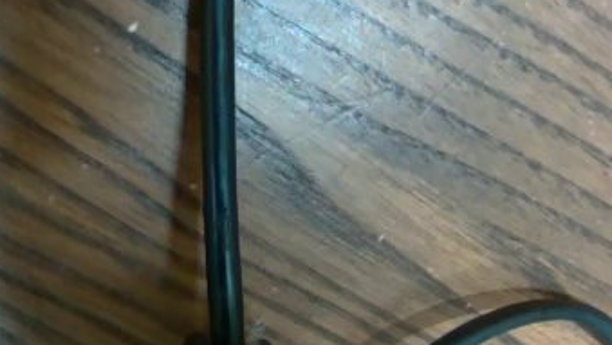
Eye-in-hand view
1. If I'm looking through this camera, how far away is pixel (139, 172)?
Approx. 8.9 centimeters
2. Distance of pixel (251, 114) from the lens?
Approx. 9.3 centimeters
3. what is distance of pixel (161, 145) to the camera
Approx. 9.0 centimeters
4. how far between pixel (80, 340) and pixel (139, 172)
Approx. 3.0 centimeters
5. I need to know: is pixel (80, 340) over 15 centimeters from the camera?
No
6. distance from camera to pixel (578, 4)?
Approx. 10.7 centimeters
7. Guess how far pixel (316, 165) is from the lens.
Approx. 9.9 centimeters
